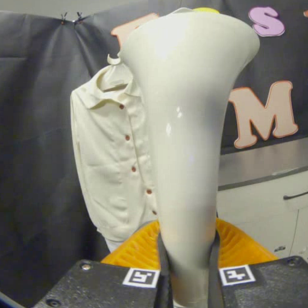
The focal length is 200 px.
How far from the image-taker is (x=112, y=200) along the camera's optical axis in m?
0.606

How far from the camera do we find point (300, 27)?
612 mm

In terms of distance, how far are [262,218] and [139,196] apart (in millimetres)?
375

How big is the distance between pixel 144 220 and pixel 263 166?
410 mm

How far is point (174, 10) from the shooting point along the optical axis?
733 millimetres

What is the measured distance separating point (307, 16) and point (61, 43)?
1.359 metres

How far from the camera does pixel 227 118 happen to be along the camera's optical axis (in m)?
0.832

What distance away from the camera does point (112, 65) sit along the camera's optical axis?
564 mm

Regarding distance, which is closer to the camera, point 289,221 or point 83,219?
point 289,221

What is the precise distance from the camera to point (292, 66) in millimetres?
692

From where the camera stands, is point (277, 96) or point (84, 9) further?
point (84, 9)

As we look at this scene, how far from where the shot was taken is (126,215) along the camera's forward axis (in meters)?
0.598

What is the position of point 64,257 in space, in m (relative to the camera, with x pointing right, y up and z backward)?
(-0.406, -0.504, -0.664)

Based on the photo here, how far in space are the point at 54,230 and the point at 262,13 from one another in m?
1.514

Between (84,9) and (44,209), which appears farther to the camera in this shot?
(84,9)

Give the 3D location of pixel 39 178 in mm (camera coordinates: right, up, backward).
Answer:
(-453, -118, -677)

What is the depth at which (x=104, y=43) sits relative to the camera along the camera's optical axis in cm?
84.4

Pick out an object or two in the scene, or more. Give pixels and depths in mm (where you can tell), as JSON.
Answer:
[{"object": "white cabinet", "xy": [292, 196], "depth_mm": 449}, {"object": "garment steamer", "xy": [187, 112]}]
